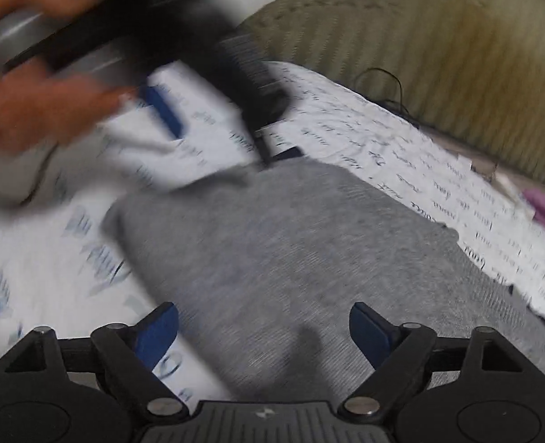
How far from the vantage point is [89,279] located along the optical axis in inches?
6.32

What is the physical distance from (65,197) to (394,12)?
39.83 inches

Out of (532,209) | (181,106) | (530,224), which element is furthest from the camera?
(532,209)

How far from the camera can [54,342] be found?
0.237 ft

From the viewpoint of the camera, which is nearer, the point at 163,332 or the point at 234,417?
the point at 234,417

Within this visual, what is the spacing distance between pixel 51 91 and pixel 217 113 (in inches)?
10.97

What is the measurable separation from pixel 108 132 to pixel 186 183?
10.4 cm

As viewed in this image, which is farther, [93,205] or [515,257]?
[515,257]

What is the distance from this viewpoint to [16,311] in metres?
0.125

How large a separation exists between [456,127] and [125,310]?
1.253 metres

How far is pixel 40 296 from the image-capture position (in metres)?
0.139

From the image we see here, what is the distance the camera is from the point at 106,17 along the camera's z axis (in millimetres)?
129

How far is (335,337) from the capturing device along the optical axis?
15.1 centimetres

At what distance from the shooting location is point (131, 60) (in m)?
0.150

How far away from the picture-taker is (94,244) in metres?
0.180

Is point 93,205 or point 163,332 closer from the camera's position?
point 163,332

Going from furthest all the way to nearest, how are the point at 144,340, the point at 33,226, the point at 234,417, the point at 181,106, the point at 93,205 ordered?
1. the point at 181,106
2. the point at 93,205
3. the point at 33,226
4. the point at 144,340
5. the point at 234,417

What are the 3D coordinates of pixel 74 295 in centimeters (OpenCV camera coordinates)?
(-10.2, 3.8, 14.9)

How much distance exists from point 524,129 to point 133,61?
4.975 feet

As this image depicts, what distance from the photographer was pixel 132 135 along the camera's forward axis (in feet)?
0.953

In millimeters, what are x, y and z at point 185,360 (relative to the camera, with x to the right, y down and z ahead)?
(-41, 65, 145)

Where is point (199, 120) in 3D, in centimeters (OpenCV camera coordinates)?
(-8.2, -11.4, 36.1)

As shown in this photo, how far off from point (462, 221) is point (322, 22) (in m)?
0.726
